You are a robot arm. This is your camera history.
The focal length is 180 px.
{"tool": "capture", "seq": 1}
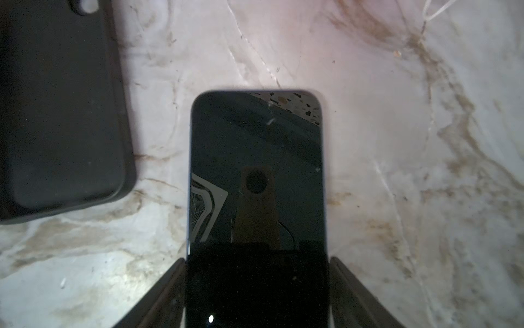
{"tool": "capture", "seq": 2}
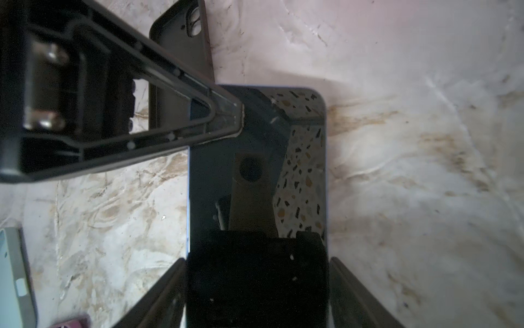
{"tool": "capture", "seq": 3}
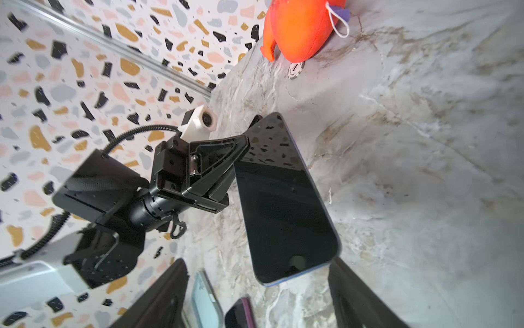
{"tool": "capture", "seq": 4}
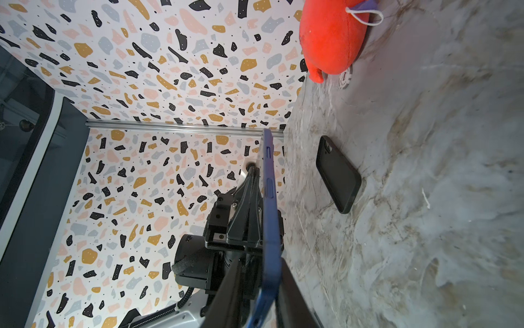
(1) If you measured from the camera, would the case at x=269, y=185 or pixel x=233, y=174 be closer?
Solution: case at x=269, y=185
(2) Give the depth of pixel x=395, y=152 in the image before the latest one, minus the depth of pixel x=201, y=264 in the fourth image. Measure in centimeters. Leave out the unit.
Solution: -10.0
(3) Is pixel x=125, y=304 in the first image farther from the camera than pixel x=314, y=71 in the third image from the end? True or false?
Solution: False.
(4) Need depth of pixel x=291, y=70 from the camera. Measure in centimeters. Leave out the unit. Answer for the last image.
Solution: 59.4
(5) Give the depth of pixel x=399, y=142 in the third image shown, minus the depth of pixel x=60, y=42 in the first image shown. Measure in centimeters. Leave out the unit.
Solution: 6.3
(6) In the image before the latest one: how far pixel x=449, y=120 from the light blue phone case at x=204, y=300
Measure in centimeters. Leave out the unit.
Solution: 48.0
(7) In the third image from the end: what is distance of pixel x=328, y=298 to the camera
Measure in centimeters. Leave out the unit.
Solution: 8.9
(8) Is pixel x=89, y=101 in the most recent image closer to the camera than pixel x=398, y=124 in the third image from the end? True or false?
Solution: False.
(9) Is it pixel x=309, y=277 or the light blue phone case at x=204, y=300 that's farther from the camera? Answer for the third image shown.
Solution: light blue phone case at x=204, y=300
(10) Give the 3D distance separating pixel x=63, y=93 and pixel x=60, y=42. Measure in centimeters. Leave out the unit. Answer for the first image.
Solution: 3.0
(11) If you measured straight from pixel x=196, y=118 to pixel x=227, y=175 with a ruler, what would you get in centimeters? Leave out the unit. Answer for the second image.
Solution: 3.2
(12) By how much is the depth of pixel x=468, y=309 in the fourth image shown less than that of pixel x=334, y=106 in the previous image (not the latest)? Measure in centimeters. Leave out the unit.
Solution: 11.2
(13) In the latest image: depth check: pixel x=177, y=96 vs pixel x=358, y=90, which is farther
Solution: pixel x=177, y=96
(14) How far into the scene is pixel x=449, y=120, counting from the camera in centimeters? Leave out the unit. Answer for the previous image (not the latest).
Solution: 14.8
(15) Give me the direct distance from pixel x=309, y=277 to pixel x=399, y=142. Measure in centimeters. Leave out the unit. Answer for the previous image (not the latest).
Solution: 16.5
